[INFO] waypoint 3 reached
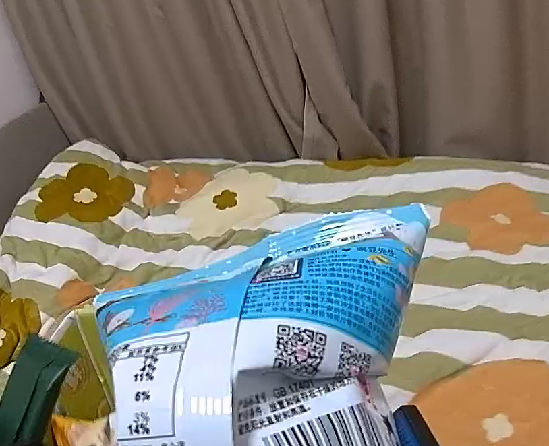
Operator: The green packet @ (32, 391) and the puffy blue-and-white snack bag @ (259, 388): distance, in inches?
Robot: 6.5
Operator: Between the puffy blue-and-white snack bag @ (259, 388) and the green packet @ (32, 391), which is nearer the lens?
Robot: puffy blue-and-white snack bag
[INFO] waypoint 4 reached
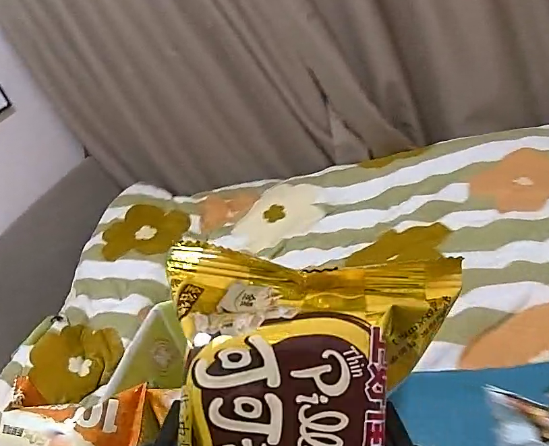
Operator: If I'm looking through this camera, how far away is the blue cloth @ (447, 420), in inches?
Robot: 12.9
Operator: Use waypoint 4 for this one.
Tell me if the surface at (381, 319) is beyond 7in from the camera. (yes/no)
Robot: no
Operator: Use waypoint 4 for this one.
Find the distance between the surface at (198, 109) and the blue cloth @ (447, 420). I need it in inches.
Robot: 53.6
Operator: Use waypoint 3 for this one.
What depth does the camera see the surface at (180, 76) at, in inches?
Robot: 51.7
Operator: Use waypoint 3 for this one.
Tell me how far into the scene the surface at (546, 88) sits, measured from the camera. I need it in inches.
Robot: 38.6
